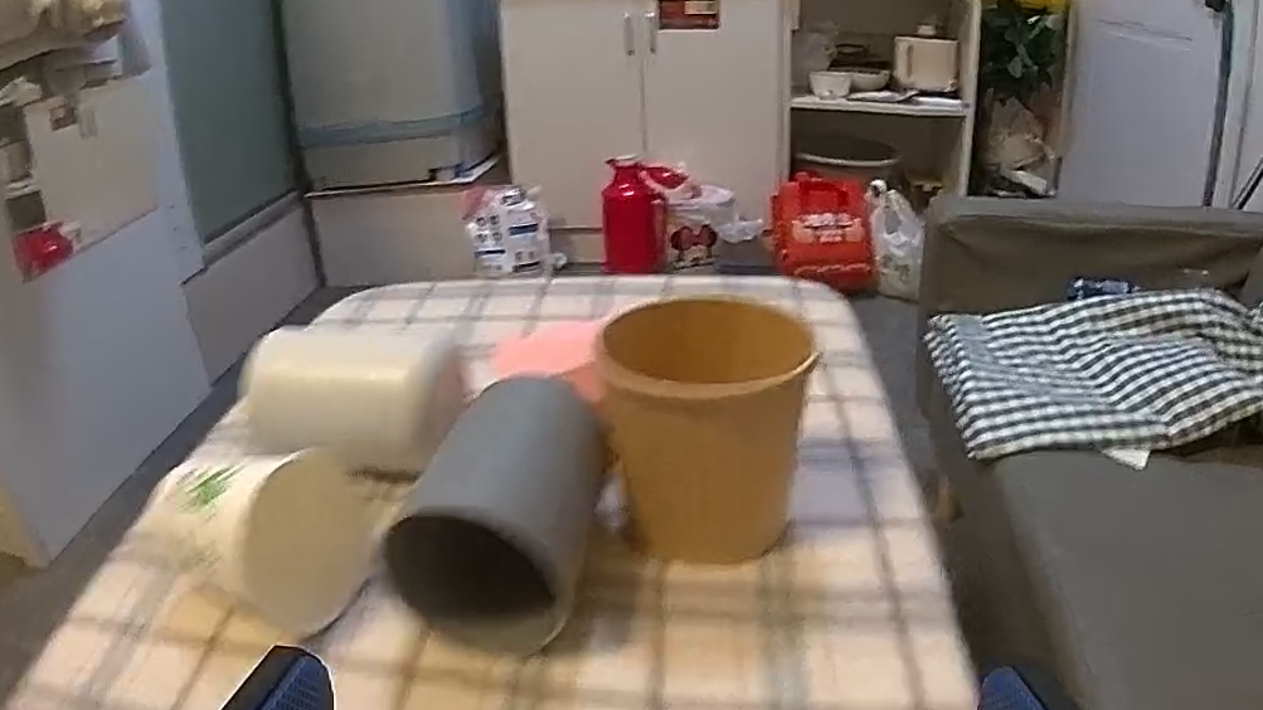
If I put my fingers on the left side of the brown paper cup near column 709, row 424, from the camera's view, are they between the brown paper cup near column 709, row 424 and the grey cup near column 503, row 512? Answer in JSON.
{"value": "yes"}
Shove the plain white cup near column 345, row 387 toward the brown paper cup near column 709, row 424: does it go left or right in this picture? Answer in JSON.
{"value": "right"}
